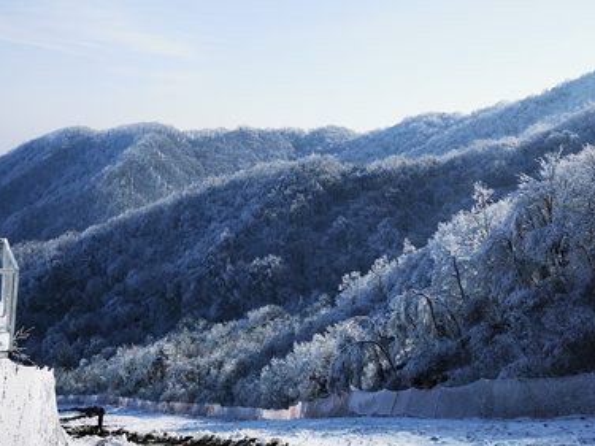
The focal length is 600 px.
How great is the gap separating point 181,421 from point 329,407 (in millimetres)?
8676

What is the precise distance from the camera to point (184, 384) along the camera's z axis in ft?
175

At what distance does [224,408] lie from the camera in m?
35.7

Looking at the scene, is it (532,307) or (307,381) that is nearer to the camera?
(532,307)

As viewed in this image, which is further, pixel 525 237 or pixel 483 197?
pixel 483 197

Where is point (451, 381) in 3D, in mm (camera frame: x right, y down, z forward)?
(6884, 7185, 28216)

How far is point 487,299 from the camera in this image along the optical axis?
32.6 m

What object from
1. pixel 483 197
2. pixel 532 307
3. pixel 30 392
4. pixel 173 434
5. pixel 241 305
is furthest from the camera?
pixel 241 305

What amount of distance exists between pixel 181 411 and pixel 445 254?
1968 centimetres

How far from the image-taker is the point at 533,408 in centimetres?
1913

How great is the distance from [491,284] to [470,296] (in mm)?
1213

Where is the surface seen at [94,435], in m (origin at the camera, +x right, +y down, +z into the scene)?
(-6.36, 6.65, 18.35)

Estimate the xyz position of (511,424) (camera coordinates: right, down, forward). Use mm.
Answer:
(5988, 5692, 17772)

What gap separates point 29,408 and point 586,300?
25.3m

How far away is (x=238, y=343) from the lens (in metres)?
58.7

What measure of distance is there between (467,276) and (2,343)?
30.6 metres

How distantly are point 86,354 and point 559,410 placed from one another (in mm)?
67031

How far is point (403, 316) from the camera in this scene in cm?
3364

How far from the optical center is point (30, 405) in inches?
348

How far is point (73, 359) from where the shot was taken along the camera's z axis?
7405 cm

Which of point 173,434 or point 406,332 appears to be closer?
point 173,434

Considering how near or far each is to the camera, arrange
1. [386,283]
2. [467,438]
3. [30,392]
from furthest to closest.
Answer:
1. [386,283]
2. [467,438]
3. [30,392]

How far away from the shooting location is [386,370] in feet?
108
